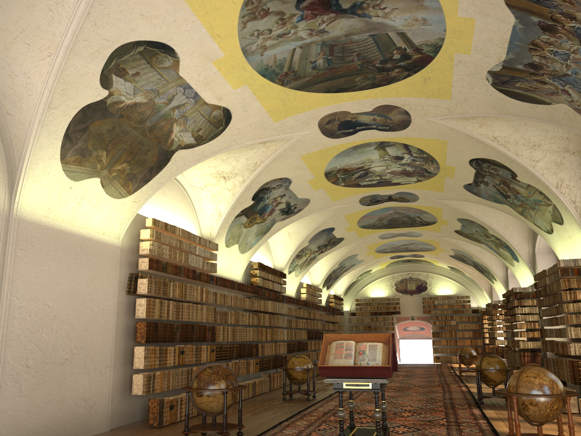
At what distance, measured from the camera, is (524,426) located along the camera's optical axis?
35.6ft

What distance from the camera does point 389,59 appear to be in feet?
33.8

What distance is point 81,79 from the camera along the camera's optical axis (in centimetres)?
848

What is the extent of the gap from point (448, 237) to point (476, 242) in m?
1.89

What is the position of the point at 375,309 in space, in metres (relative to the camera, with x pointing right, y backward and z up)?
(6.53, -38.46, -6.19)

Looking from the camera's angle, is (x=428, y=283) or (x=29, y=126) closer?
(x=29, y=126)

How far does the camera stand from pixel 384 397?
385 inches

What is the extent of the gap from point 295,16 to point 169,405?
865cm

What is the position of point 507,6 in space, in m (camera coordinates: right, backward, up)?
(3.40, -7.88, 3.47)

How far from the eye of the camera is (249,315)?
1817 cm

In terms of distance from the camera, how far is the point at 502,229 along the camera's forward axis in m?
20.6

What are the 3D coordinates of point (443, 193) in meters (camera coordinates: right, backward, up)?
(5.82, -19.07, 1.30)

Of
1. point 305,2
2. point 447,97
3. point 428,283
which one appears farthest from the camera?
point 428,283

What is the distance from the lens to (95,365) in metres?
10.5

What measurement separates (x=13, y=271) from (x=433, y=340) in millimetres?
32959

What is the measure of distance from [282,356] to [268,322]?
242 cm

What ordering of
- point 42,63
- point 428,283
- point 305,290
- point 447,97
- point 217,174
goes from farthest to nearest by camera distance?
point 428,283, point 305,290, point 217,174, point 447,97, point 42,63

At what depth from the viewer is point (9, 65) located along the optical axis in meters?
8.08

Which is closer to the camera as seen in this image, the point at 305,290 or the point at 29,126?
the point at 29,126

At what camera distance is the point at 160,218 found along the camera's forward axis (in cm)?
1377

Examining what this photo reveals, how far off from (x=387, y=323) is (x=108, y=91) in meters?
32.3

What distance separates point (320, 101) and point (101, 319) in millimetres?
7044
